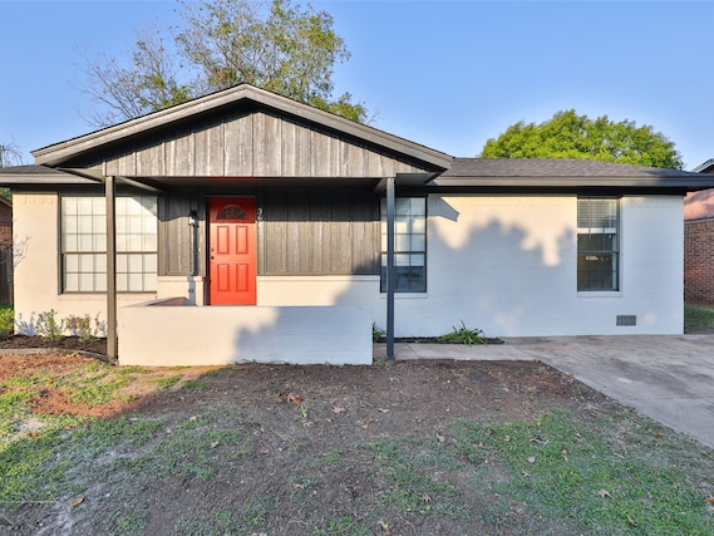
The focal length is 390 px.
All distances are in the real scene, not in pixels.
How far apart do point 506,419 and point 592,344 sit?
412cm

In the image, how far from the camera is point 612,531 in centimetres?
207

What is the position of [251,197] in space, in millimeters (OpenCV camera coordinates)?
(-1944, -1294, 7107)

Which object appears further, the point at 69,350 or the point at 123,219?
the point at 123,219

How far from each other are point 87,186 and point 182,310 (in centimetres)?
362

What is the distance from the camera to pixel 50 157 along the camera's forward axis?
16.2ft

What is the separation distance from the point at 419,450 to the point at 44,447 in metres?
2.85

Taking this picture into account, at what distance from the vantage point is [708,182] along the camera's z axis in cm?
688

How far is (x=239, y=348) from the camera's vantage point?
207 inches

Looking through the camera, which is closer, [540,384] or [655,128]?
[540,384]

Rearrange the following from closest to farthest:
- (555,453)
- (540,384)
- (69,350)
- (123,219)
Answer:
(555,453) < (540,384) < (69,350) < (123,219)

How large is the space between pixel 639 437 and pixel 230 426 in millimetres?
3439

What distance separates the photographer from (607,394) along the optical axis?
4261mm

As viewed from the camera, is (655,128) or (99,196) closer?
(99,196)

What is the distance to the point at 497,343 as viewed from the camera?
22.3 ft

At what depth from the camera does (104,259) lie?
7.09m

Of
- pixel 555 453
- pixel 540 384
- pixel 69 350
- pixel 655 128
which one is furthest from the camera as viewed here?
pixel 655 128

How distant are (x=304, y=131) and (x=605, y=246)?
6182 mm

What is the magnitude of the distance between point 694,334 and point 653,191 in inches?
114

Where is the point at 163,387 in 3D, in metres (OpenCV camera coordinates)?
(-2.17, 1.34, 4.33)

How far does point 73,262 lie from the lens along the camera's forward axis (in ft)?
23.2

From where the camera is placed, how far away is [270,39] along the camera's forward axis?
53.1 ft

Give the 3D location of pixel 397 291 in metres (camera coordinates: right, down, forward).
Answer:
(0.75, 0.44, 7.21)
